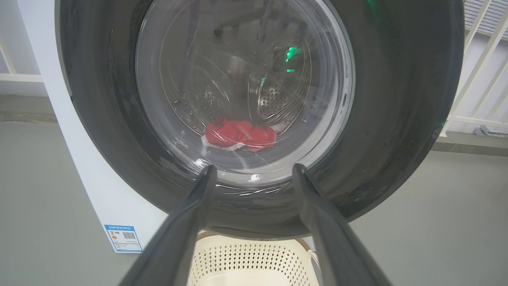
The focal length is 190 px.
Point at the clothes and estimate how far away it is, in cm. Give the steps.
Pixel: (237, 134)
Edges: (205, 130), (275, 142)
Size in pixels = √((275 − 205)² + (142 − 130)²) = 71 px
True size ≈ 15.1 cm
Depth = focal length × true size ÷ size in pixels = 190 × 15.1 ÷ 71 = 40.4 cm
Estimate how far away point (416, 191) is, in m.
0.95
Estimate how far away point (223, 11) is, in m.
0.29
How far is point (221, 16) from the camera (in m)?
0.29
